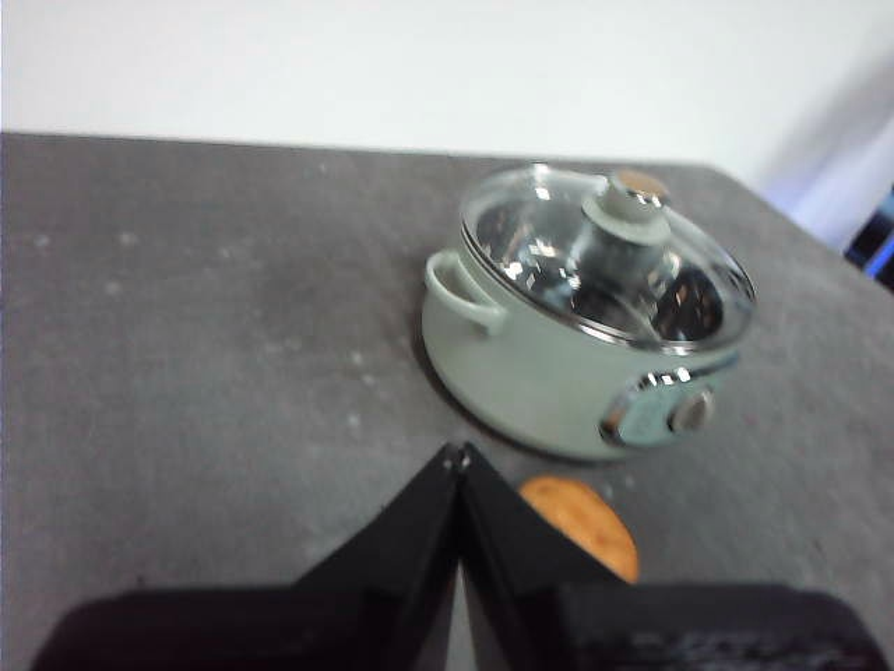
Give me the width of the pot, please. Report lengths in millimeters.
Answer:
216 millimeters
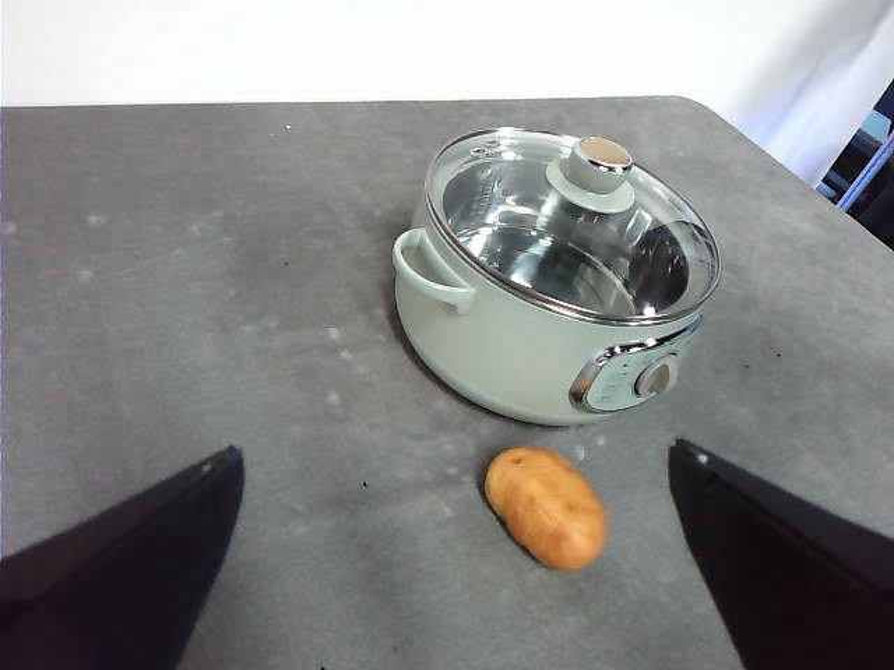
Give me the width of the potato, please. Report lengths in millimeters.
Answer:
62 millimeters
